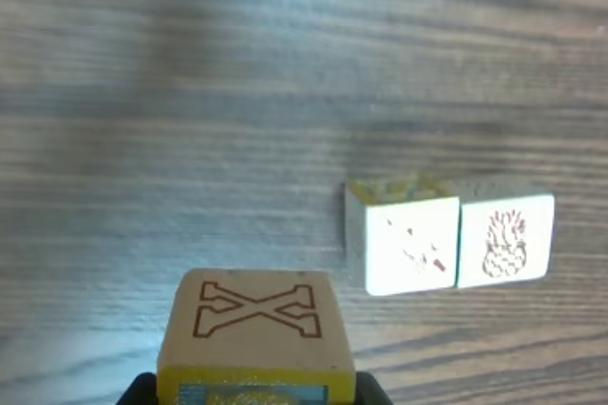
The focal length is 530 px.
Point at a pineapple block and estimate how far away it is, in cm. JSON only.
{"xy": [507, 206], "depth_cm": 16.5}
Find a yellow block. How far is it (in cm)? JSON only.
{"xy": [255, 376], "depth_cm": 8.1}
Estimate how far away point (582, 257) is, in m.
0.21
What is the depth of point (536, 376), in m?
0.23
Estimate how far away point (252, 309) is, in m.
0.09
